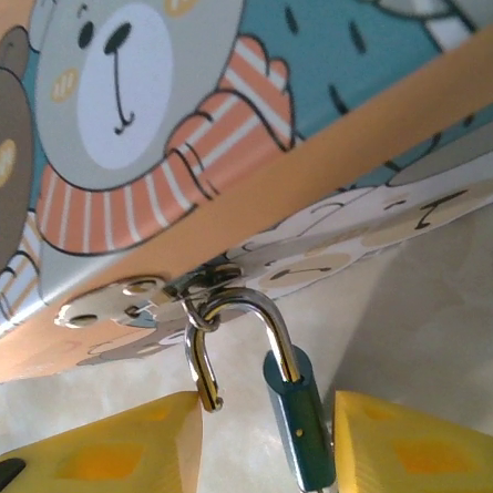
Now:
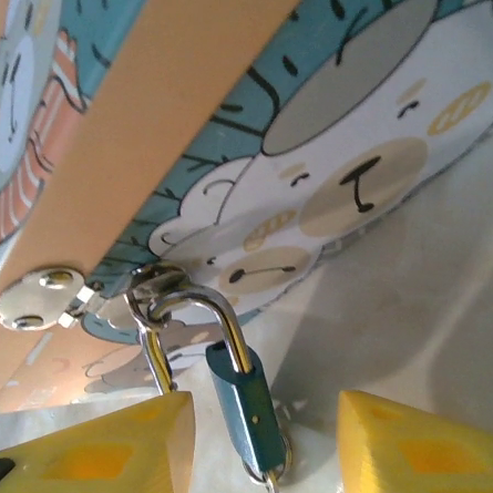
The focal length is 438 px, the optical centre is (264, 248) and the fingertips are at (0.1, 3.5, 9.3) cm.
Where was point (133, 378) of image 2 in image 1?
[127, 352]
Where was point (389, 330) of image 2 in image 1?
[449, 331]
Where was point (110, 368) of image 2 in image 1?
[113, 346]
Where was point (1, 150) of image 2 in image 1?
[94, 136]
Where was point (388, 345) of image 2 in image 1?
[446, 344]
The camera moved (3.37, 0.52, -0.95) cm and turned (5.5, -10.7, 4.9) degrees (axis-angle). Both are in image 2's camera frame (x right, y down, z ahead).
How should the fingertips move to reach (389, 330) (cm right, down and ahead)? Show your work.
In image 1: (449, 331)
Lens distortion: small
With the camera's turn undone = (449, 331) rotated by (-5.5, 10.7, -4.9) degrees = (570, 365)
Shift in x = 570 - 389 = 181 px
Pixels from centre = 570 - 264 = 306 px
Depth = (focal length × move right - pixels from centre × move ahead) / shift = (438 × 3.37 - 306 × (-0.95)) / 181 = (1476.06 - (-290.7)) / 181 = 1766.76 / 181 = 9.8 cm
Right of the camera = (x - centre x) × depth / focal length = (389 - 264) × 9.8 / 438 = 2.8 cm
Down from the camera = (y - centre y) × depth / focal length = (330 - 248) × 9.8 / 438 = 1.8 cm
From the fingertips = (right, down, depth) - fingertips = (2.8, 1.8, 9.8) - (0.1, 3.5, 9.3) = (2.7, -1.7, 0.5) cm
Between the fingers? maybe
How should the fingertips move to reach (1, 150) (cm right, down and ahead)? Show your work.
In image 1: (94, 136)
Lens distortion: small
With the camera's turn undone = (94, 136) rotated by (-5.5, 10.7, -4.9) degrees = (178, 195)
Shift in x = 178 - 1 = 177 px
Pixels from centre = 178 - 264 = -86 px
Depth = (focal length × move right - pixels from centre × move ahead) / shift = (438 × 3.37 - (-86) × (-0.95)) / 177 = (1476.06 - 81.7) / 177 = 1394.36 / 177 = 7.9 cm
Right of the camera = (x - centre x) × depth / focal length = (1 - 264) × 7.9 / 438 = -4.7 cm
Down from the camera = (y - centre y) × depth / focal length = (150 - 248) × 7.9 / 438 = -1.8 cm
From the fingertips = (right, down, depth) - fingertips = (-4.7, -1.8, 7.9) - (0.1, 3.5, 9.3) = (-4.8, -5.3, -1.4) cm
Between the fingers? no
